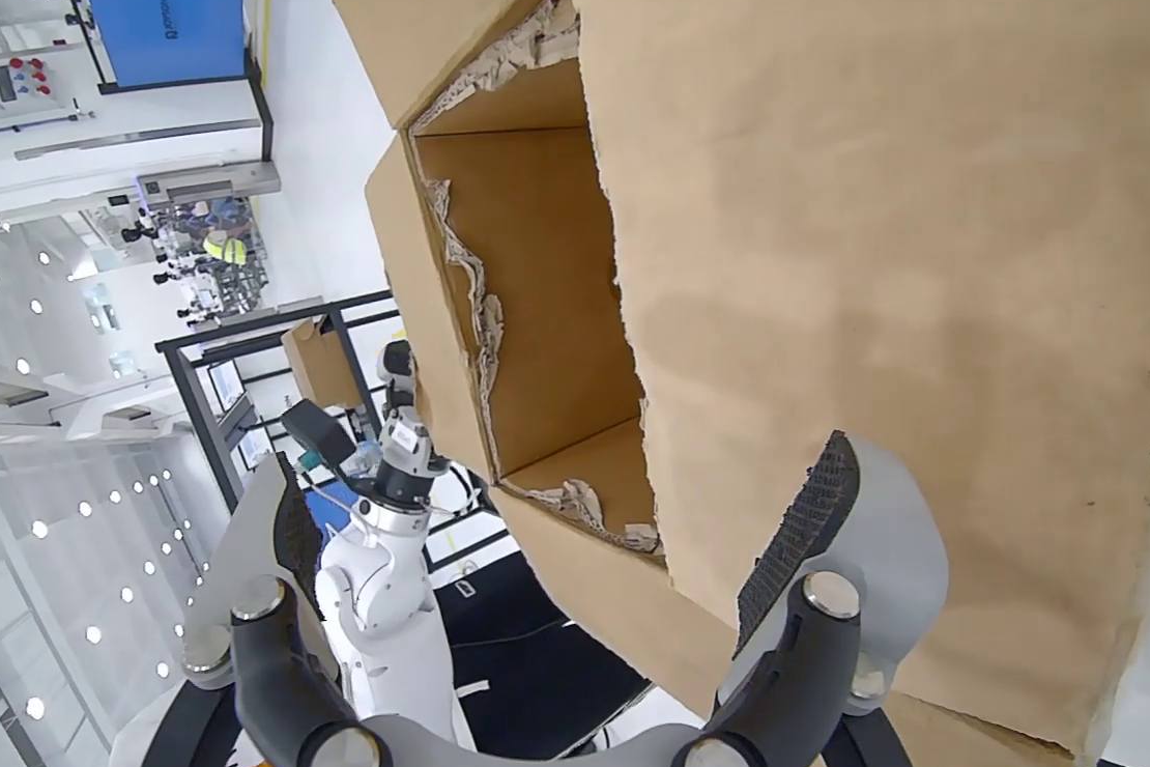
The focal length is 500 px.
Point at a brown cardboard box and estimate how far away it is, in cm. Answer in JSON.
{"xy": [318, 360], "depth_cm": 121.5}
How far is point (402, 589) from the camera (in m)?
0.50
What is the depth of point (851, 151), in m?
0.10
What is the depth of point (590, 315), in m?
0.35
